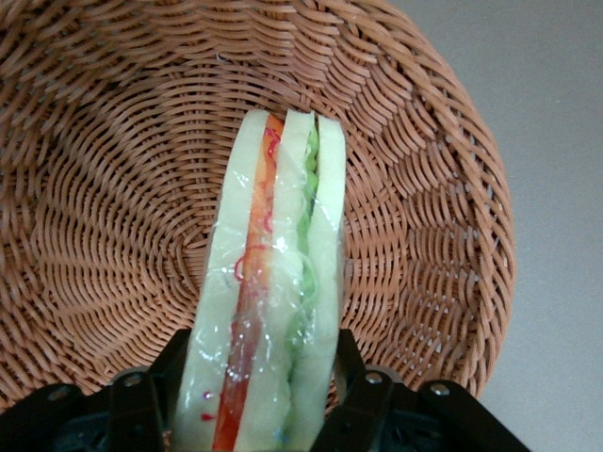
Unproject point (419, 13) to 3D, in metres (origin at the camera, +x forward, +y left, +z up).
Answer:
(0.193, -0.062, 0.116)

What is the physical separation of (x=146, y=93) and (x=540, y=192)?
0.23 m

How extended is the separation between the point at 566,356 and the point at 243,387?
22.7 centimetres

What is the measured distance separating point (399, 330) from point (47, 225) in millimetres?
211

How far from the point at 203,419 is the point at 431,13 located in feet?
0.71

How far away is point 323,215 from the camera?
0.14 meters

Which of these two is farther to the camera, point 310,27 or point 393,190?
point 393,190

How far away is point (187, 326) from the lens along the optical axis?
0.22m

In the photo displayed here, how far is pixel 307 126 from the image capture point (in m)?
0.16

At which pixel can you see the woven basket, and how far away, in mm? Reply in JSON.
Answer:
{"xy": [114, 188], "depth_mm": 199}

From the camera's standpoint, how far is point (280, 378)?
0.396 ft

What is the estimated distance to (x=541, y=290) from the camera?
0.23 m

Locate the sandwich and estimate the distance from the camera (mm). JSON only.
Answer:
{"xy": [274, 283], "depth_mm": 126}

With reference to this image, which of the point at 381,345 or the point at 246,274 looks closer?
the point at 246,274

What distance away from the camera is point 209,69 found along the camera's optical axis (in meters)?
0.18

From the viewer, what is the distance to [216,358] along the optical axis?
0.12 meters

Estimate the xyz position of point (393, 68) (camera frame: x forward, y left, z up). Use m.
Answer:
(0.150, -0.037, 0.067)

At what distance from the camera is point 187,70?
0.19 metres

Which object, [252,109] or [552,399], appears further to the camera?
[552,399]
